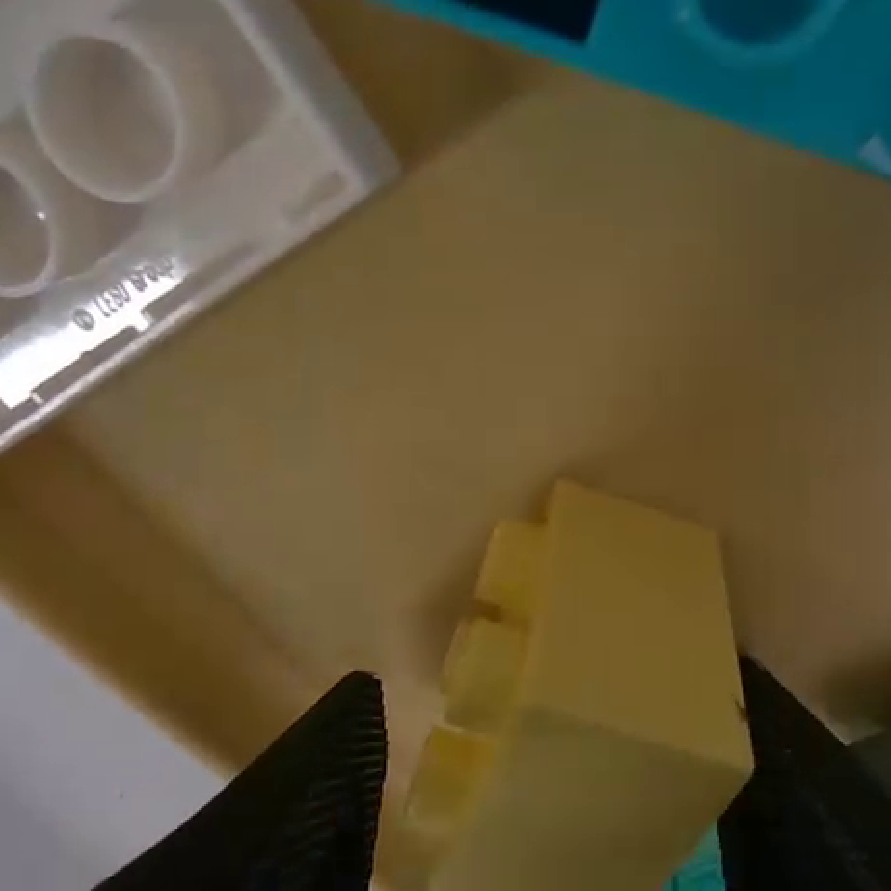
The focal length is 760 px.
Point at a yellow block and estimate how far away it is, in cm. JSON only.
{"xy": [596, 683], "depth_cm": 6.5}
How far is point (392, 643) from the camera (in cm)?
10.4
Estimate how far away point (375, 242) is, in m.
0.076
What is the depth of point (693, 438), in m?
0.083
